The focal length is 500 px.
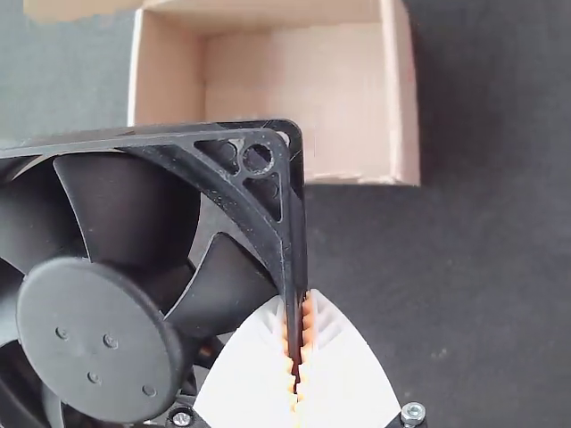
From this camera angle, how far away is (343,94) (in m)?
0.338

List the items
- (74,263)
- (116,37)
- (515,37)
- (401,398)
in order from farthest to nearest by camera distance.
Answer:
(116,37)
(401,398)
(515,37)
(74,263)

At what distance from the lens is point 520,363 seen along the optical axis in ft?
0.987

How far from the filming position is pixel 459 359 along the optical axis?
31.7 cm

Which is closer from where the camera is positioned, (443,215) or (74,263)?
(74,263)

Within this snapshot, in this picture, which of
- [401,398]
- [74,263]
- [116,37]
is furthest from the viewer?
[116,37]

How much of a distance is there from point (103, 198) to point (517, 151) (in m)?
0.271

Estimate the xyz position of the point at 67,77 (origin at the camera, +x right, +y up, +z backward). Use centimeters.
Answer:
(-23.3, 15.3, -43.8)

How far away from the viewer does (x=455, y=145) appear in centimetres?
31.6

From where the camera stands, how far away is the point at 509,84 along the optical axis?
0.981ft

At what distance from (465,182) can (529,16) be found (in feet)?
0.459

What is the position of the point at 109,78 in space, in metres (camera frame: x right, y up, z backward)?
(-0.172, 0.138, -0.416)

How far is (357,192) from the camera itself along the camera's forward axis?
34.1 cm

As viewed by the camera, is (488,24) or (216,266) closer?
(216,266)

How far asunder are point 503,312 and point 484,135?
0.401 feet

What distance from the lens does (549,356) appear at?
29.3 centimetres

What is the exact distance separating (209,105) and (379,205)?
15.4cm

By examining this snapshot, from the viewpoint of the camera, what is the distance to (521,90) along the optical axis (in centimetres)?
29.6

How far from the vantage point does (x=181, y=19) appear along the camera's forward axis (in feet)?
1.034

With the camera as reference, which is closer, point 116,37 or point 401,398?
point 401,398

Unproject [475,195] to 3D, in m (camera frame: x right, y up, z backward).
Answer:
(0.124, 0.020, -0.312)

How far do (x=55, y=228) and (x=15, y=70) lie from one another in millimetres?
467

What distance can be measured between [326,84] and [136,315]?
0.256 metres
